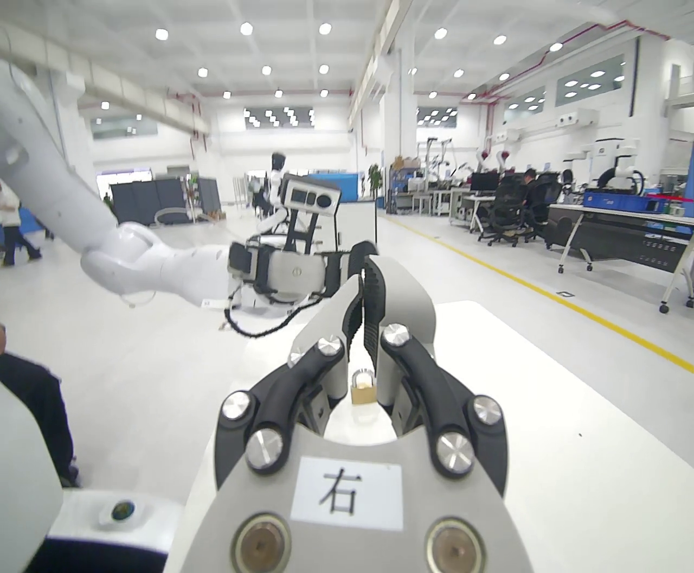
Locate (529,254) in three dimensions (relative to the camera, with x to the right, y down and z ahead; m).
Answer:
(2.550, -0.252, 3.649)

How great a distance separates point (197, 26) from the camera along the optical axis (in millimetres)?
3954

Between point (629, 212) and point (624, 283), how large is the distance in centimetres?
81.5

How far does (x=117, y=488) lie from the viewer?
39.58 inches

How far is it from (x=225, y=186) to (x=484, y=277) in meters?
6.669

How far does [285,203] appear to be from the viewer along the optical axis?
290mm

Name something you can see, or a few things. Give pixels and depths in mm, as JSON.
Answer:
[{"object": "lock", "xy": [362, 386], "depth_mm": 441}]

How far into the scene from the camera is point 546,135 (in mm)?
5929

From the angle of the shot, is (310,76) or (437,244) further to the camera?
(310,76)

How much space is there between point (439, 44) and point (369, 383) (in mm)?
6707

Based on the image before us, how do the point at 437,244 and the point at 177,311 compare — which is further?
the point at 437,244

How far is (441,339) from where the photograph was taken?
551 mm

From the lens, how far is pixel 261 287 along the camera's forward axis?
0.251 metres

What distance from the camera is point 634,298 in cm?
214.0

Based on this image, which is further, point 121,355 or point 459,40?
point 459,40

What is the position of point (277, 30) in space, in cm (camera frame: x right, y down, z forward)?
(-128.6, -424.4, 429.5)

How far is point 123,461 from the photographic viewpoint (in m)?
1.133

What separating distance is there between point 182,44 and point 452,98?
616.9 cm
